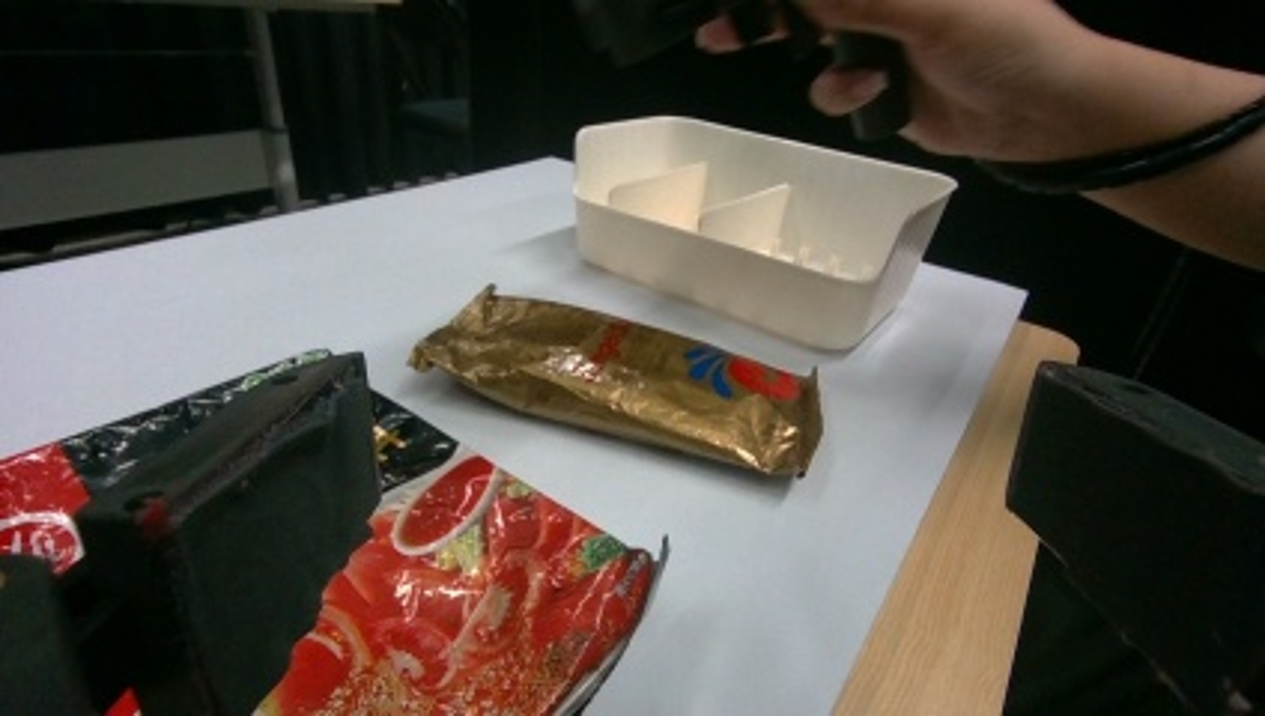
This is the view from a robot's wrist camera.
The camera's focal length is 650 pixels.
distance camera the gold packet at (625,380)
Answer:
30.5 cm or so.
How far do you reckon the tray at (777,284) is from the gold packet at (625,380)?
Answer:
Estimated: 13.1 cm.
